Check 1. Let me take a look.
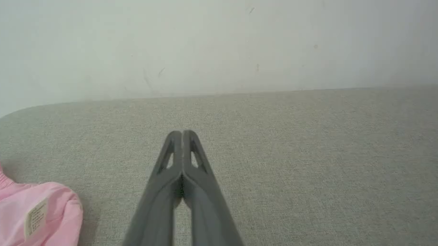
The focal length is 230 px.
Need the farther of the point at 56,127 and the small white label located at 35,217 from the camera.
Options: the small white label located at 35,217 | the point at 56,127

the point at 56,127

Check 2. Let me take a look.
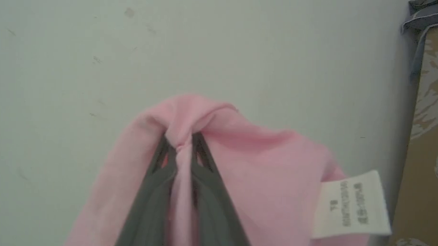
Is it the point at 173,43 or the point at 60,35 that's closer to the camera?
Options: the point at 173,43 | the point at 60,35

the point at 60,35

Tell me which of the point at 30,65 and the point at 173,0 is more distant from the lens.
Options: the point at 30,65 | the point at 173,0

the point at 173,0

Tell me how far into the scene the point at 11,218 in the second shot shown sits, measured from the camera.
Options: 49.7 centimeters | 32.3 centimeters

32.3 centimeters

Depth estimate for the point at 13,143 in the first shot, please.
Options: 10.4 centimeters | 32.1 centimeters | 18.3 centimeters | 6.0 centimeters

32.1 centimeters

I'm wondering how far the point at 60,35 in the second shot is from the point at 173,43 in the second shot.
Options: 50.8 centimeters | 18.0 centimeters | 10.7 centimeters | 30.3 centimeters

18.0 centimeters

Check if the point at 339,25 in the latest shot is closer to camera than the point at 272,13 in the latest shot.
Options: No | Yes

No

